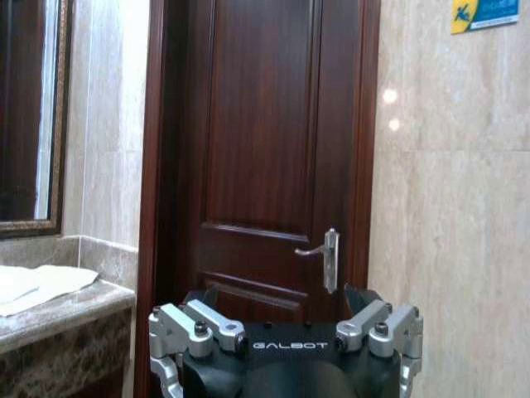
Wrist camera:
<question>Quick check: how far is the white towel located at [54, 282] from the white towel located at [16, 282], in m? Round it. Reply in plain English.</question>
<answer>The white towel located at [54, 282] and the white towel located at [16, 282] sit about 0.11m from each other.</answer>
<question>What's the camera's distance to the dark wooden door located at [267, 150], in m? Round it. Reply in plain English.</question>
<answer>The camera depth at the dark wooden door located at [267, 150] is 0.94m.</answer>
